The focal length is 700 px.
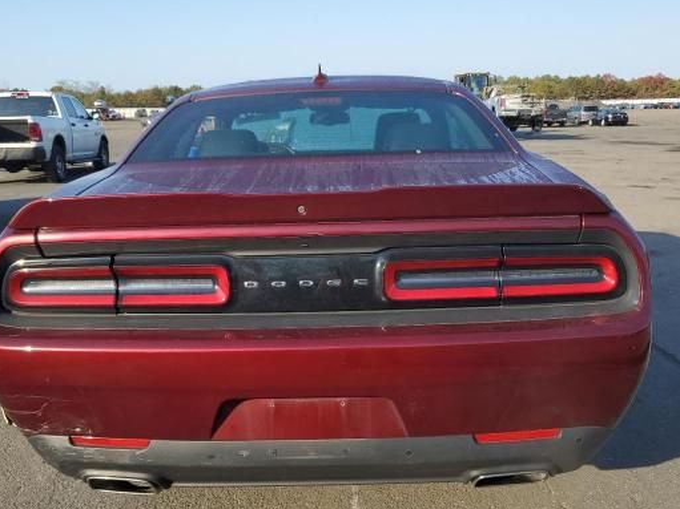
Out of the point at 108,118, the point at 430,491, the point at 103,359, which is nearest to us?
the point at 103,359

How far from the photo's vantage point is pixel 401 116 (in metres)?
3.23

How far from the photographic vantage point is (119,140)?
32.4 metres

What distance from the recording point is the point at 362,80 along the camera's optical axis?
366 cm

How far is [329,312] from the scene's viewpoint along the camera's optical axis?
6.67 ft

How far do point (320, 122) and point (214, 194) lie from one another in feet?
4.55

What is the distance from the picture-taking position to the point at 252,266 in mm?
2023

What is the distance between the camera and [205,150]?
3.05 m

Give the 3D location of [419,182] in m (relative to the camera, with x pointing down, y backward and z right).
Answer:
(-0.22, -2.16, 0.25)

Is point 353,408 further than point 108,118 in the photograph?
No

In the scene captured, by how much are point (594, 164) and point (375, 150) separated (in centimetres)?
1726

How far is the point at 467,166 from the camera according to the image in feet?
8.10

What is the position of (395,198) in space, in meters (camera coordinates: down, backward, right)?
(-0.16, -2.01, 0.16)

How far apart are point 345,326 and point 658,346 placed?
10.3ft

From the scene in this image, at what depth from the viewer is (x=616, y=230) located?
2061 millimetres

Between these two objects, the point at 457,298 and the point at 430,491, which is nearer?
the point at 457,298

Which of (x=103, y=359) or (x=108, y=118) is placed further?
(x=108, y=118)

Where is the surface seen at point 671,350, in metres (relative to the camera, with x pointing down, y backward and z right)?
(0.60, -4.32, 2.07)

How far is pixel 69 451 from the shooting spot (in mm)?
2131

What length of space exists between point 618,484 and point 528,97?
137ft

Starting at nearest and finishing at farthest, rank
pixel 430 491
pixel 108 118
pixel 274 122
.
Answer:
1. pixel 430 491
2. pixel 274 122
3. pixel 108 118

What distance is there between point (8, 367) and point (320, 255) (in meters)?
0.97

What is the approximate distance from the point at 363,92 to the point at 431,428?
1887 millimetres
